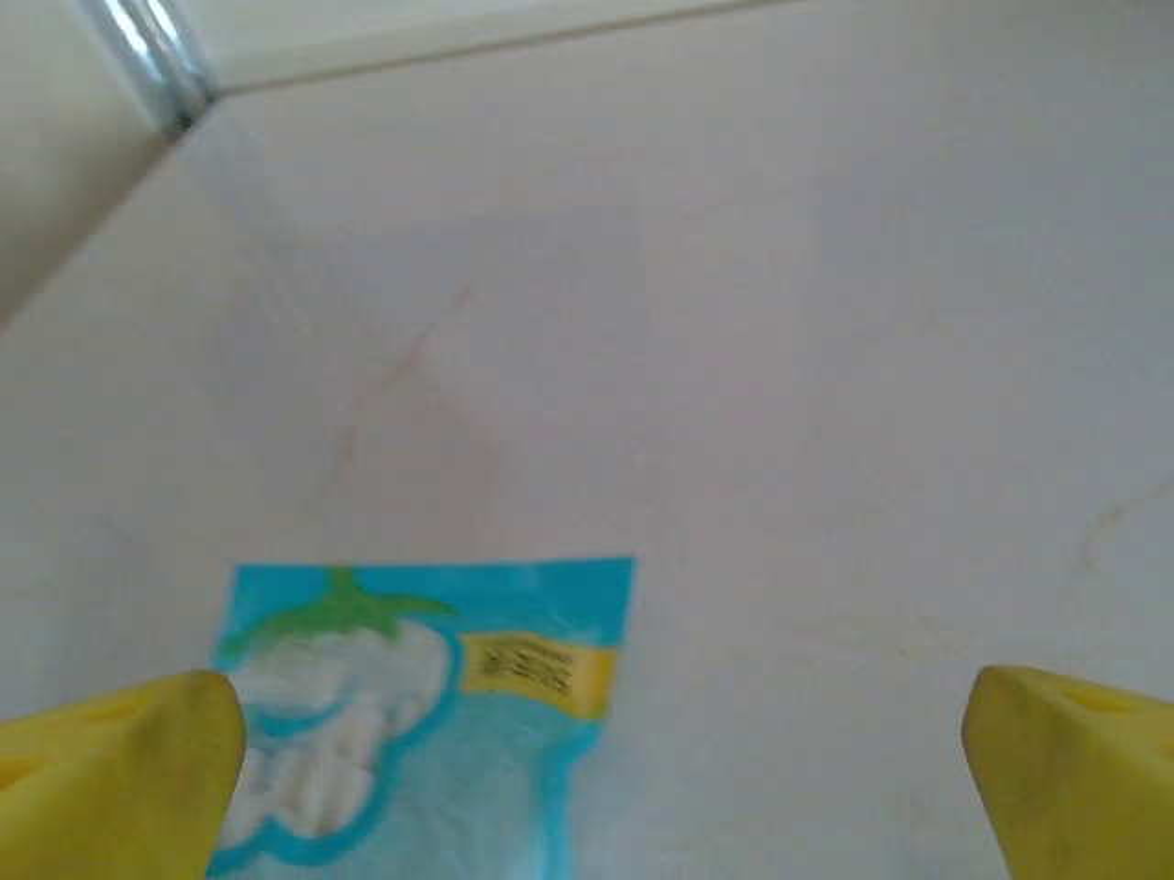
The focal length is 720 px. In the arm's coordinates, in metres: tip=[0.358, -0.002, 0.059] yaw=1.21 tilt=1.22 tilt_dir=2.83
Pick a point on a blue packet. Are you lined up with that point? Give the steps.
Blue packet: pixel (422, 715)
Going straight down, the gripper lands at: (642, 820)
Offset right in the image ≈ -0.037 m
Offset up in the image ≈ 0.014 m
Image right, in the arm's axes = (cos(yaw), sin(yaw)) = (cos(1.21), sin(1.21)) = (0.353, 0.936)
Image up, in the arm's axes = (-sin(yaw), cos(yaw)) = (-0.936, 0.353)
Move = offset right × image right + offset up × image up = -0.037 × (0.353, 0.936) + 0.014 × (-0.936, 0.353) = (-0.026, -0.030) m
Target = tip + move = (0.358, -0.002) + (-0.026, -0.030) = (0.332, -0.032) m
Distance to move = √((-0.026)² + (-0.030)²) = 0.040 m
Lined up (within 0.02 m)? 0.040 ≥ 0.02, so no
